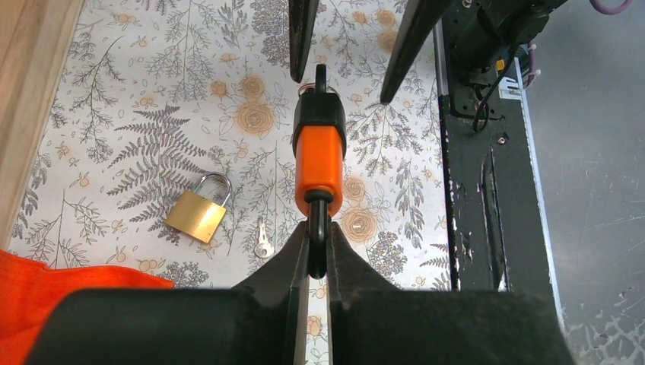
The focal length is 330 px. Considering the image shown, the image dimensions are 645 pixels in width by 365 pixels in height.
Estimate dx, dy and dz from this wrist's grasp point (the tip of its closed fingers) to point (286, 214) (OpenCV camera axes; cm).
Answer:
(-3.9, 1.3, 20.7)

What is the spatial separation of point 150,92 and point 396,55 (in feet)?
1.064

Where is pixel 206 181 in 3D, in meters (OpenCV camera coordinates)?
(-0.127, -0.005, 0.352)

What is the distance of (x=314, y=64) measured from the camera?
1.368ft

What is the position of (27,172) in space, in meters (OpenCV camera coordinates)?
(-0.293, -0.013, 0.320)

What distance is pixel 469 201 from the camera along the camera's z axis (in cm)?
39.7

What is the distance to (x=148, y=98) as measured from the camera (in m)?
0.367

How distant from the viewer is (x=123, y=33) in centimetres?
38.4

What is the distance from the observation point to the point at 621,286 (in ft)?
1.304

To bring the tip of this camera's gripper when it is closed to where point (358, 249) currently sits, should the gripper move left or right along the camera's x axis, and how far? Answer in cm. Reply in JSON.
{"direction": "right", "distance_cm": 4.0}

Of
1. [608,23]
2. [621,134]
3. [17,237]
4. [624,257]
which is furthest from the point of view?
[608,23]

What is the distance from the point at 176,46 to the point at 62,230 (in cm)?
23.7

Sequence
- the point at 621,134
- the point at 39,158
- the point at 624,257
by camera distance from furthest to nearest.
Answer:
1. the point at 621,134
2. the point at 624,257
3. the point at 39,158

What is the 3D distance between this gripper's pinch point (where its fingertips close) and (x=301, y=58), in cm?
7.9

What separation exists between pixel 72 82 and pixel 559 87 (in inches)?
24.99

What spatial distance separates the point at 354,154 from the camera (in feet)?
1.281

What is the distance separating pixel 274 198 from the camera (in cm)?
35.9

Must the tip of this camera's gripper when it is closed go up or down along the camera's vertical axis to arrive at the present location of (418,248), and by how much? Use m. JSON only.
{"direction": "down", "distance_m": 0.052}

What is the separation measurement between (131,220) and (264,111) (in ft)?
0.603

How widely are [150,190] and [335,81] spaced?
25.1 centimetres

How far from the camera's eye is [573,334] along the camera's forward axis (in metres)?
0.369

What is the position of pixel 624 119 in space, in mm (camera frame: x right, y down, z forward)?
(444, -99, 478)

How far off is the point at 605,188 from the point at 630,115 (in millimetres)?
140

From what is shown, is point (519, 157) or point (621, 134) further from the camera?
point (621, 134)

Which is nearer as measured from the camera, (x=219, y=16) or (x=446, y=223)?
(x=446, y=223)

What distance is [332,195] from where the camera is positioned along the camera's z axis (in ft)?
0.414

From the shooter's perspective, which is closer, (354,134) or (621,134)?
(354,134)
